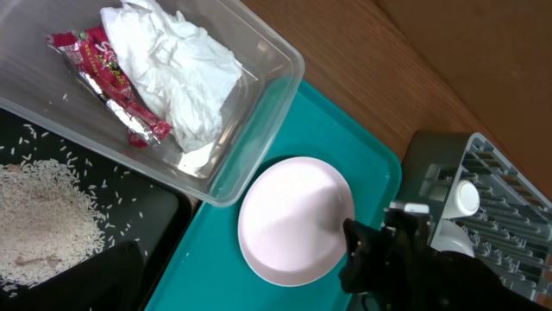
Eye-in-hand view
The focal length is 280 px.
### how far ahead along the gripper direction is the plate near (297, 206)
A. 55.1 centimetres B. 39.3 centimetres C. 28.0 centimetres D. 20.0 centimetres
C

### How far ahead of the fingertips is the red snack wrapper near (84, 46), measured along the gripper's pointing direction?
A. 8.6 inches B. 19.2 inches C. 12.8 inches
A

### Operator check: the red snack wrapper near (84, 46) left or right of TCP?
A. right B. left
B

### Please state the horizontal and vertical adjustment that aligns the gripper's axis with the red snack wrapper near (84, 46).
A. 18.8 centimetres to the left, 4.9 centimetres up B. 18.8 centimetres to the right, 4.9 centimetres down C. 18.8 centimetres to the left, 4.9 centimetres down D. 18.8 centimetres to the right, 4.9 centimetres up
A

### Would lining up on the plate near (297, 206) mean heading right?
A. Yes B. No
A

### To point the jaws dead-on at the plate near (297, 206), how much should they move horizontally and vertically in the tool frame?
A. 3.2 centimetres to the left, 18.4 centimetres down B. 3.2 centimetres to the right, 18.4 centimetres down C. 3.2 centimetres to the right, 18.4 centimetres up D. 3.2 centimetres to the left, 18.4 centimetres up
B

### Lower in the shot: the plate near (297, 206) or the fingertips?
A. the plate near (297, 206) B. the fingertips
B

